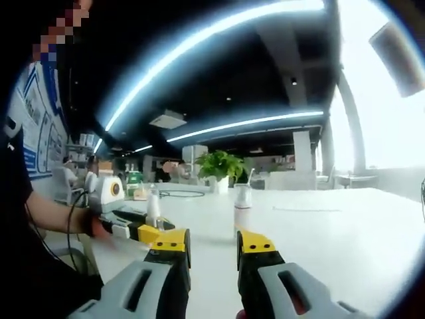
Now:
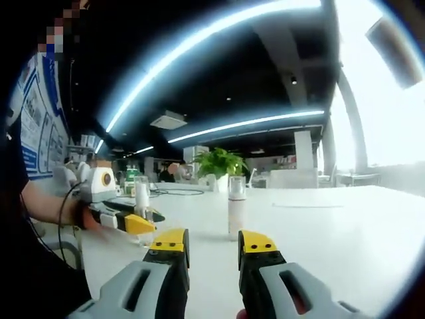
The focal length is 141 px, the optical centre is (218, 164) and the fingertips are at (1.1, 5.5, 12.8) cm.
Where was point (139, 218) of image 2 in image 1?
[152, 229]
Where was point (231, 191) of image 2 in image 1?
[237, 198]
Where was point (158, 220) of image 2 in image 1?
[168, 228]
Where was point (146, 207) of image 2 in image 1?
[157, 217]
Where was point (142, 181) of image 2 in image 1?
[153, 191]
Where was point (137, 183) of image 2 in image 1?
[149, 194]
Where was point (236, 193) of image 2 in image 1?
[242, 201]
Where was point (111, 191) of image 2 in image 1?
[120, 200]
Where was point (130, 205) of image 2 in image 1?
[140, 214]
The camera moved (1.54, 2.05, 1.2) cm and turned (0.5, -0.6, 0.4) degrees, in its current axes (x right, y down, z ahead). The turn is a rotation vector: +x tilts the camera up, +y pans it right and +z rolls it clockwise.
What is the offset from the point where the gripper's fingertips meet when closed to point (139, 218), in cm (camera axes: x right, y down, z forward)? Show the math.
Same point in image 1: (152, 229)
Lens distortion: too large to triangulate
Depth ≈ 17.4 cm
Right of the camera ≈ -11.6 cm
Down from the camera ≈ 8.1 cm
From the fingertips = (right, down, depth) - fingertips = (-11.6, 8.1, 17.4) - (1.1, 5.5, 12.8) = (-12.7, 2.6, 4.6) cm
Between the fingers? no
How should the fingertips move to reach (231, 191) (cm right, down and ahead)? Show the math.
Same point in image 1: (237, 198)
Lens distortion: small
Corrected for the turn = (237, 198) rotated by (-0.5, 0.6, -0.4) degrees = (239, 199)
Shift in x = 239 - 231 = 8 px, too small to triangulate
Depth ≈ 25.4 cm
Right of the camera = (x - centre x) · depth / focal length = (231 - 218) · 25.4 / 141 = 2.3 cm
Down from the camera = (y - centre y) · depth / focal length = (191 - 164) · 25.4 / 141 = 4.9 cm
From the fingertips = (right, down, depth) - fingertips = (2.3, 4.9, 25.4) - (1.1, 5.5, 12.8) = (1.2, -0.6, 12.6) cm
Between the fingers? no
